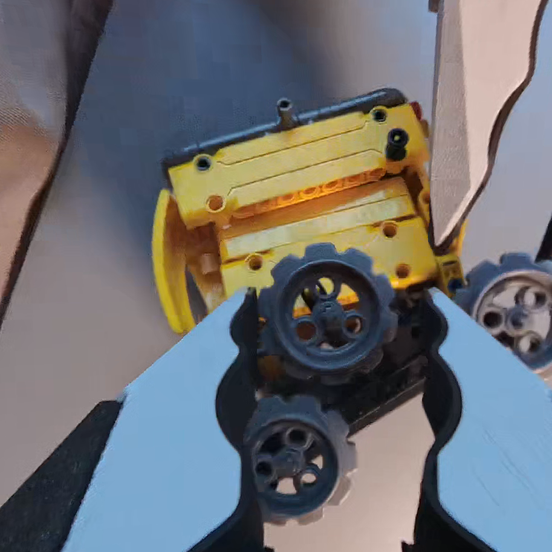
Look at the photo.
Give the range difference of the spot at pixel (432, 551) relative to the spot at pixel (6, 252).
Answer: -20.4 cm
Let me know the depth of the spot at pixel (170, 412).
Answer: 9.0 cm
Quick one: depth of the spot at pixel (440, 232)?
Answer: 14.2 cm
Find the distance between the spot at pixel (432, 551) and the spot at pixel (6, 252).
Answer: 26.2 cm
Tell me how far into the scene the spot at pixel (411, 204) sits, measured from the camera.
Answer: 16.7 cm
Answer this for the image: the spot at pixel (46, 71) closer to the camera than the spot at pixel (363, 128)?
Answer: No
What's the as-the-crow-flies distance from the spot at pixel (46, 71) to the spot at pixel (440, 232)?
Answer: 21.7 cm
